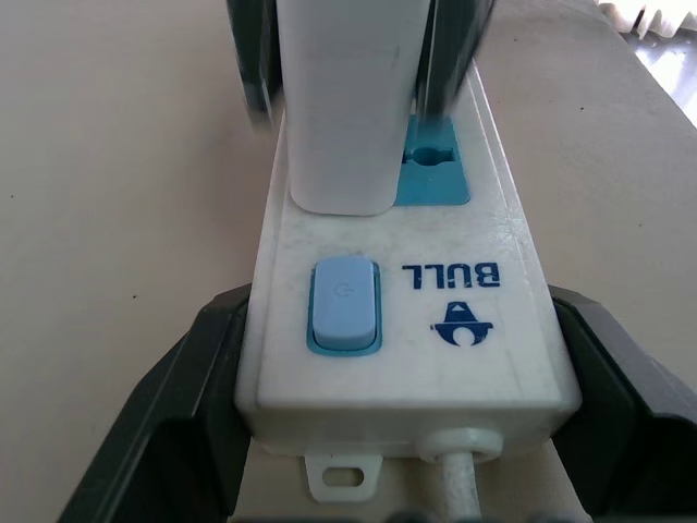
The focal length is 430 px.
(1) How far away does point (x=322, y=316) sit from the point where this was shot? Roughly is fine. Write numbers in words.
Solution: seven centimetres
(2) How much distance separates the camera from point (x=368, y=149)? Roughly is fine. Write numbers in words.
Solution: eight centimetres
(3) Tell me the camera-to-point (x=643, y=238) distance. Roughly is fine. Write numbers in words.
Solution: twelve centimetres
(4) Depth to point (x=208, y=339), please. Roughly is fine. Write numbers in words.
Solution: seven centimetres
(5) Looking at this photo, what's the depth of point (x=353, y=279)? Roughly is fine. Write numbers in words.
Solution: eight centimetres
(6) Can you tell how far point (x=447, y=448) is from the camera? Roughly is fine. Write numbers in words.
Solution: seven centimetres
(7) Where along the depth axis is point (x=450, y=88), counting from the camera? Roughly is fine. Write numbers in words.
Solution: seven centimetres
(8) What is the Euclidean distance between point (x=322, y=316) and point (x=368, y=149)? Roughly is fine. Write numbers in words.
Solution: three centimetres
